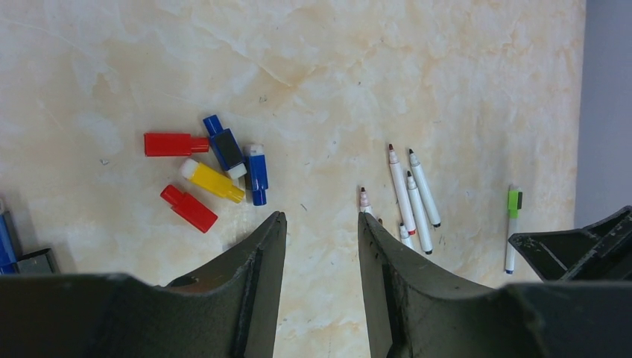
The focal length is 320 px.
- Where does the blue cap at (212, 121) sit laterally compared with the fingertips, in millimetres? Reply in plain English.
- The arm's lateral step to align the jaws with the blue cap at (212, 121) is 66 mm to the left.
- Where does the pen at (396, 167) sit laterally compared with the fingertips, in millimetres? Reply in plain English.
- The arm's lateral step to align the jaws with the pen at (396, 167) is 65 mm to the right.
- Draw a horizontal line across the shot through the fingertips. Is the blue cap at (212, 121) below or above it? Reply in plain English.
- In the shot, the blue cap at (212, 121) is above the fingertips.
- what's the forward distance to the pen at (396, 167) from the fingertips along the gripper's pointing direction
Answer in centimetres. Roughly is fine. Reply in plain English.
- The approach depth from the fingertips to the pen at (396, 167) is about 11 cm.
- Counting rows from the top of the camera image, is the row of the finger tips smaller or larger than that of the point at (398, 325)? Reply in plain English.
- The row number is smaller for the finger tips.
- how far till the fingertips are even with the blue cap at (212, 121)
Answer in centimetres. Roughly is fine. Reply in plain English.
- For the fingertips to be even with the blue cap at (212, 121), the arm must advance 7 cm.
